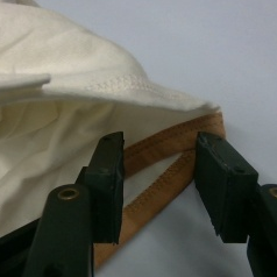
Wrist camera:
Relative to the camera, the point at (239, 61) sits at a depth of 13.8 centimetres.
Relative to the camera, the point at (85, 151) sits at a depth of 11.0 centimetres.
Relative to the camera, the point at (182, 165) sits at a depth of 9.6 centimetres.
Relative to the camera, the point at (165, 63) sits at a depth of 14.3 centimetres.
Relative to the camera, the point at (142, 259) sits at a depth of 9.9 centimetres.
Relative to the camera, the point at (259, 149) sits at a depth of 11.4 centimetres.
